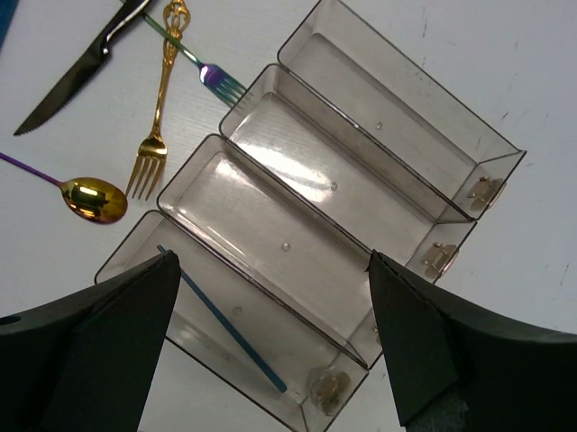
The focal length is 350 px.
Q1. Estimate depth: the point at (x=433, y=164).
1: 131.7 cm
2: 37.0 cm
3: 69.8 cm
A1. 2: 37.0 cm

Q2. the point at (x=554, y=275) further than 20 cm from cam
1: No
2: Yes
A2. 2: Yes

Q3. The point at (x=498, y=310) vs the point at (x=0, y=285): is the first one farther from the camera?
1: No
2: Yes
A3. 2: Yes

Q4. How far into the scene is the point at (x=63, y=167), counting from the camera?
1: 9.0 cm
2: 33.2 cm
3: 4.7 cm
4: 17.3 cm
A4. 2: 33.2 cm

